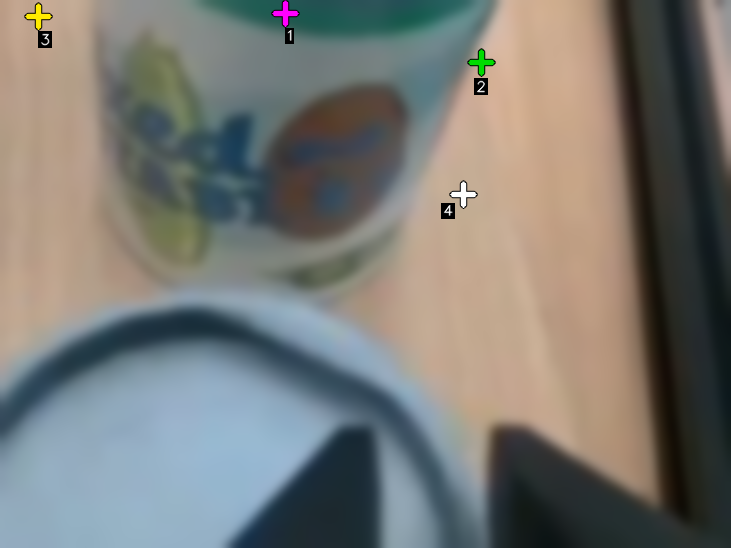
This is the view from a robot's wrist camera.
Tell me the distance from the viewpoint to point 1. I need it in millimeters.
120

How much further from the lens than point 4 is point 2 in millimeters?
83

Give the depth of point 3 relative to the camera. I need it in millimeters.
214

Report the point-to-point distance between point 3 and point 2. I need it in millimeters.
132

